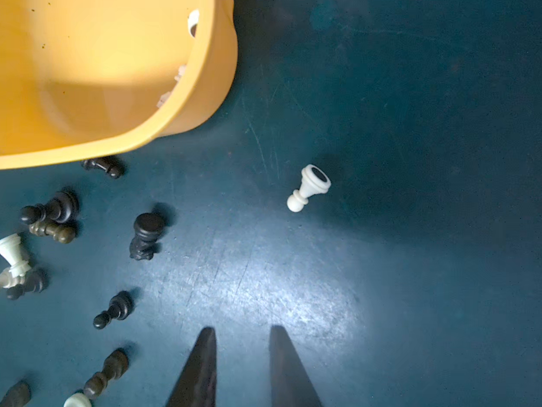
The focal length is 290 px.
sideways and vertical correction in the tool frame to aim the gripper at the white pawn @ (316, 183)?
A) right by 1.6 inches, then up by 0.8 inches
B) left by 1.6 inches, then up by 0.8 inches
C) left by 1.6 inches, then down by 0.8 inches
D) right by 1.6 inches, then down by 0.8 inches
A
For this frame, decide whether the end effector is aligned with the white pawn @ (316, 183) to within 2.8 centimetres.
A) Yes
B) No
B
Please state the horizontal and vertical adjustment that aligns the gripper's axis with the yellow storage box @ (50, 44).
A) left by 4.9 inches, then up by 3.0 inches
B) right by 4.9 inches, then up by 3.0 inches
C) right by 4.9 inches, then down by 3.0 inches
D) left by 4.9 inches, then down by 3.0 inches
A
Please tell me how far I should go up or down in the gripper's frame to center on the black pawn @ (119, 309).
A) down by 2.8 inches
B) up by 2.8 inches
A
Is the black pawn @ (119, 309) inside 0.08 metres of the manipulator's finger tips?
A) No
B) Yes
A
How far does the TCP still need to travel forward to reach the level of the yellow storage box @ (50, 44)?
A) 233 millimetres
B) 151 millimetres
B
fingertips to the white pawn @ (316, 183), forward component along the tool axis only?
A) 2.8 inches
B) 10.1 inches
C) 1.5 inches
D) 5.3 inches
A
